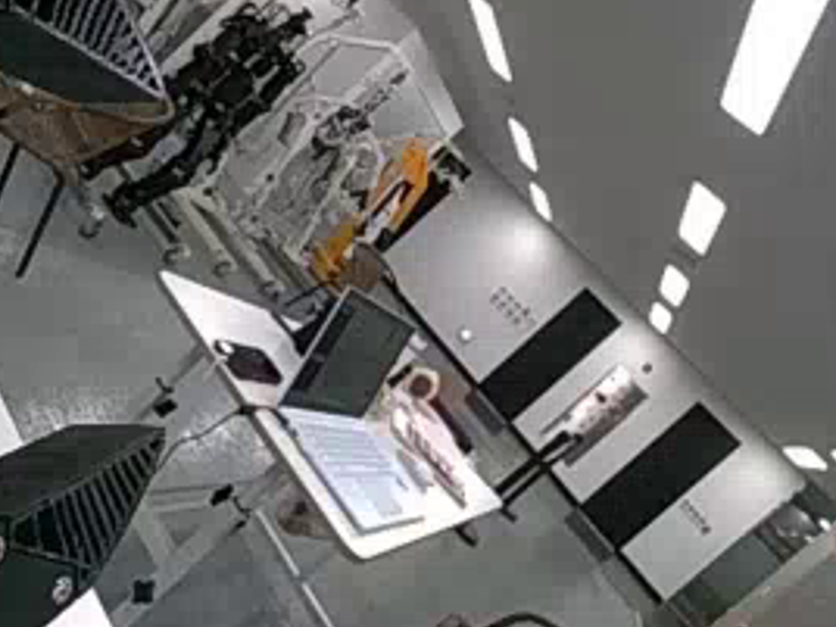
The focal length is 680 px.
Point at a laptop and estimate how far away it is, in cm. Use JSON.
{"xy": [363, 332], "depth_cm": 123.3}
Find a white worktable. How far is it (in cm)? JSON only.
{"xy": [223, 316], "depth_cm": 126.0}
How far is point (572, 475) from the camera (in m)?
8.361
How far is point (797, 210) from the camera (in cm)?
386.2
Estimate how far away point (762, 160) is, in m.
3.762
